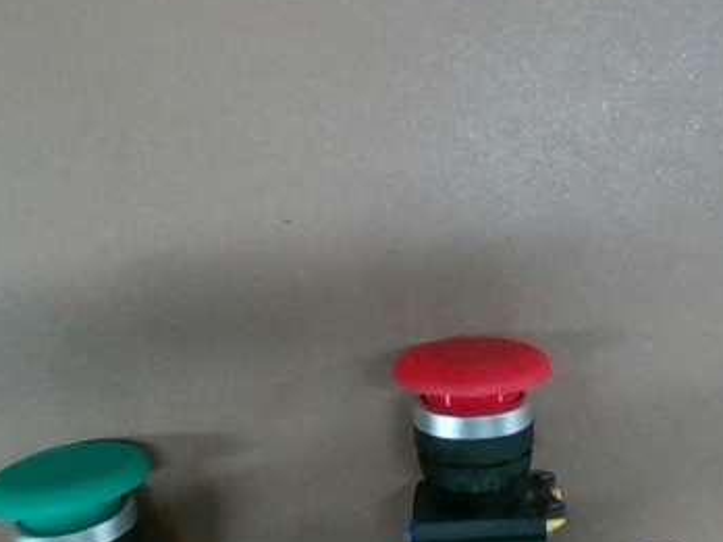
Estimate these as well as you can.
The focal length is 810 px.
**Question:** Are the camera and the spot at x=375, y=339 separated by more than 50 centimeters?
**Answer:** No.

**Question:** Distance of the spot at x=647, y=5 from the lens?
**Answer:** 20.1 centimeters.

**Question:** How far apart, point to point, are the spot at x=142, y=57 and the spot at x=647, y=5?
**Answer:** 13.1 centimeters.

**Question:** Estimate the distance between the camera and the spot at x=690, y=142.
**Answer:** 20.3 centimeters.

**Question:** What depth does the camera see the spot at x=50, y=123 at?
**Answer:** 22.0 centimeters.

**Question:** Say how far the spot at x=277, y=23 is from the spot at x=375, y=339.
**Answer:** 8.6 centimeters.

